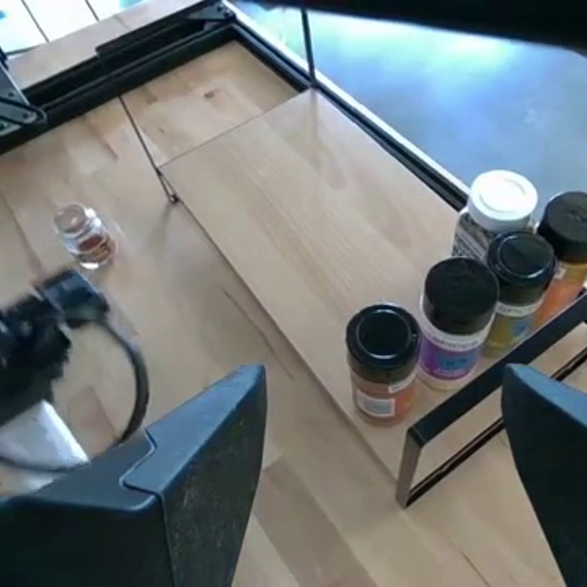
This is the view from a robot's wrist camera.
Moving 20 inches along the pointing direction, do the gripper's fingertips overshoot the black-lidded jar at pixel (520, 258)?
=> yes
Would the white-lidded jar at pixel (496, 212) be too far away for the gripper fingertips to reach if they can move at most 20 inches in a straight line?
=> no
Which sideways direction is toward the black-lidded jar at pixel (520, 258) for the gripper, left or right?
=> right
